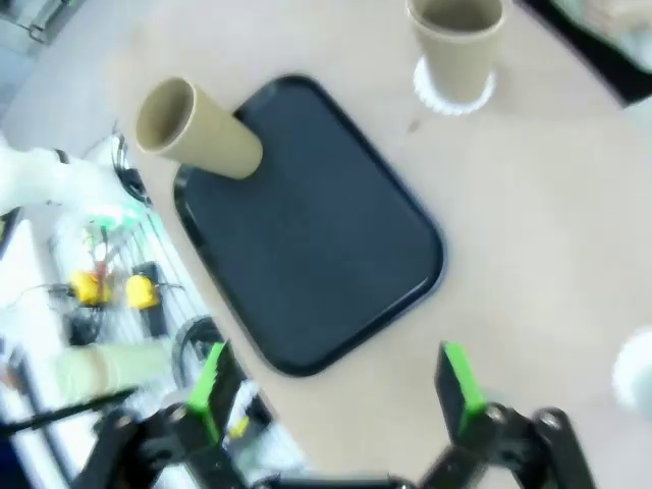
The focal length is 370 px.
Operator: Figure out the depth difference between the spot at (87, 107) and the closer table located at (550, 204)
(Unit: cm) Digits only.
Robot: 150.6
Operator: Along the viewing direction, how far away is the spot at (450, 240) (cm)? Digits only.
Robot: 38.9
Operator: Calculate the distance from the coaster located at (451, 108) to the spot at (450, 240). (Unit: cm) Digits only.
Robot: 15.7
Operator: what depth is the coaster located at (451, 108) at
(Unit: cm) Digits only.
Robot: 39.3
